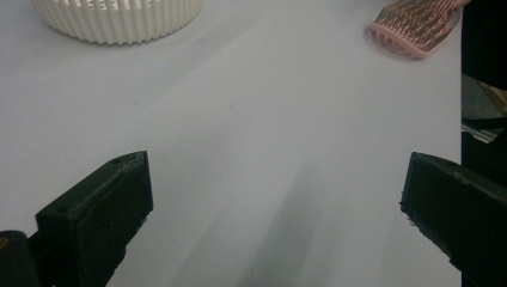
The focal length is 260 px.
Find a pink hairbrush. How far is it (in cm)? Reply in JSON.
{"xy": [414, 23], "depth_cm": 27.5}
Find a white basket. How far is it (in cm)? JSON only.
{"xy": [111, 22], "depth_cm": 19.0}
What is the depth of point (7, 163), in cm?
14.2
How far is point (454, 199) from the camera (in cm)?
6.8
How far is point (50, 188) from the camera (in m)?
0.138
